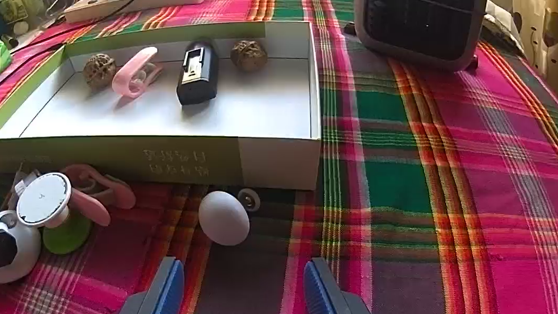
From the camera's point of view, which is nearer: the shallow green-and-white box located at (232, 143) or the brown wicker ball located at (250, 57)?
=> The shallow green-and-white box.
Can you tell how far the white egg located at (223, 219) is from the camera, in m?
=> 0.138 m.
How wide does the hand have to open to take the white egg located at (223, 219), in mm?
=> 25 mm.
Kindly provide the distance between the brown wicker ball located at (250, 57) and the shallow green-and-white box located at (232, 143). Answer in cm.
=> 11.3 cm.
